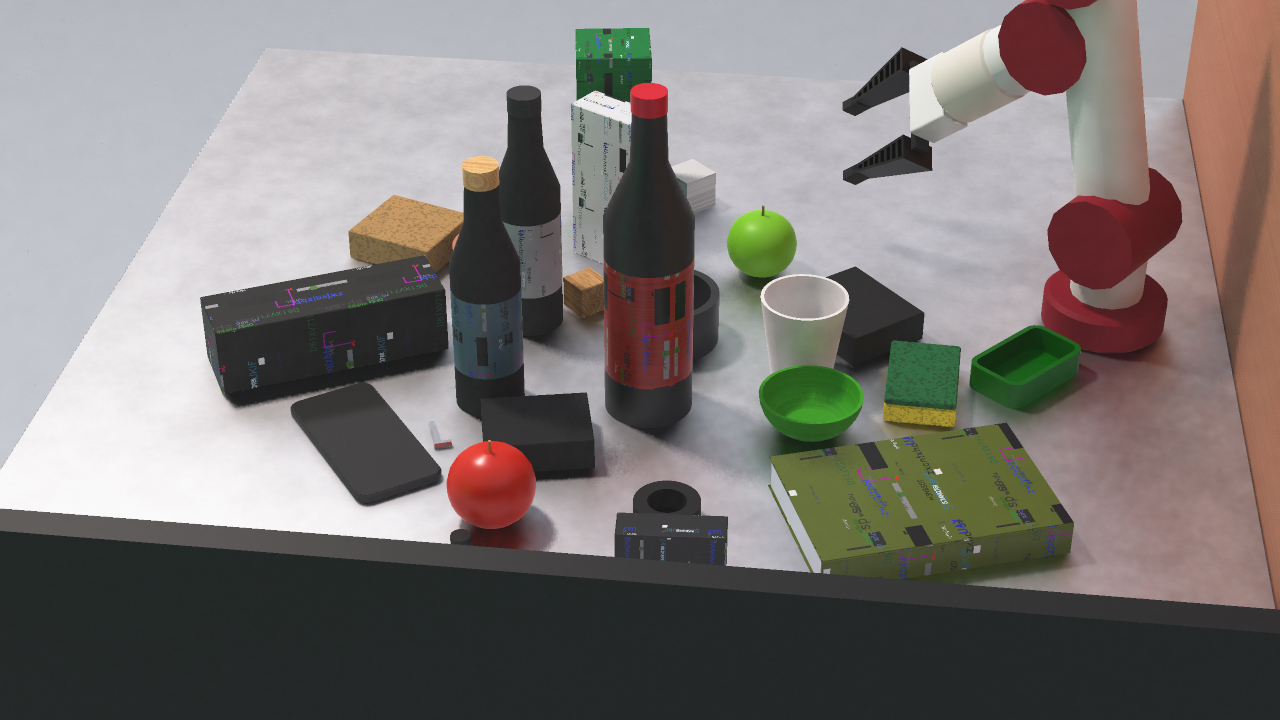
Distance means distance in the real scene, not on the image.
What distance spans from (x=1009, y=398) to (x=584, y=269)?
41.5 cm

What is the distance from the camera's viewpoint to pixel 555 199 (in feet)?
6.355

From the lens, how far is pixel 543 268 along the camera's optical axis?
1962 mm

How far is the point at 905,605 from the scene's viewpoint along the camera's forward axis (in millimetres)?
1166

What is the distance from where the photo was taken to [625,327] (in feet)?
5.988

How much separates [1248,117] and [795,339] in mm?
469

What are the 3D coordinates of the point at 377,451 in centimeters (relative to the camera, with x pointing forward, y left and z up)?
(183.1, 22.0, -7.7)

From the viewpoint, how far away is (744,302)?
2047mm

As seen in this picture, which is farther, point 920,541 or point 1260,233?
point 1260,233

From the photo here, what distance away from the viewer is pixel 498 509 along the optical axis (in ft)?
5.645

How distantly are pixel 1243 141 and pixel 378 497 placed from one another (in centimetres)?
84.9

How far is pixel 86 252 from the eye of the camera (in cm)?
352.9

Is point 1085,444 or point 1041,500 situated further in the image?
point 1085,444

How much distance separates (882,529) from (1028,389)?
0.262 meters

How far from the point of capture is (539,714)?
1242mm

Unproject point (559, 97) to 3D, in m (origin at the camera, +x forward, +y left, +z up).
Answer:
(2.406, 0.089, 0.289)
